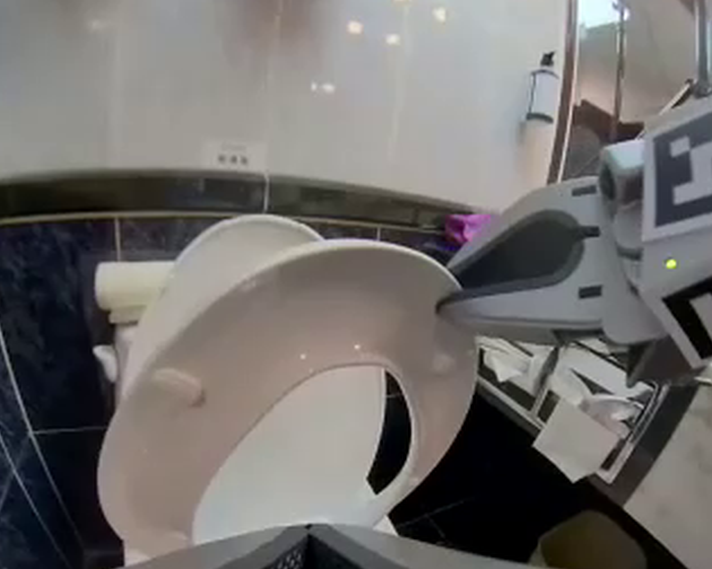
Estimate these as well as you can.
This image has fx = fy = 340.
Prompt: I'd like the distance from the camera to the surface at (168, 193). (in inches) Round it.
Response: Approximately 19 in.

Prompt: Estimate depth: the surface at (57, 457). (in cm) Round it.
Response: 48 cm from the camera.

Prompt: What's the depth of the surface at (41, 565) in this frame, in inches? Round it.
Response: Roughly 13 in from the viewpoint.

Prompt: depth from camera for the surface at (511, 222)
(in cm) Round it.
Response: Maybe 22 cm.

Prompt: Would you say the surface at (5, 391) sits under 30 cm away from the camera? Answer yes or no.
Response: no

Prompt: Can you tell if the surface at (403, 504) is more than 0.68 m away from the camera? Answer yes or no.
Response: yes

